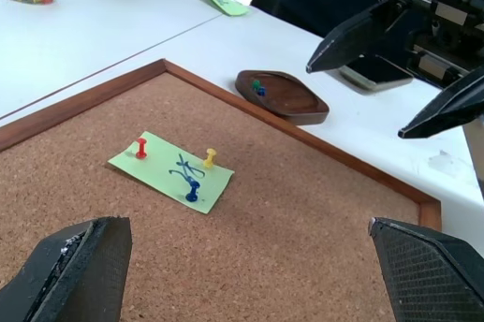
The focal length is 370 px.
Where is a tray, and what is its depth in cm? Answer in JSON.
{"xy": [283, 96], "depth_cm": 40.8}
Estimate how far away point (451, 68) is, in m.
0.237
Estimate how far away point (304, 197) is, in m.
0.281
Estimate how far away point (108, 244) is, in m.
0.085
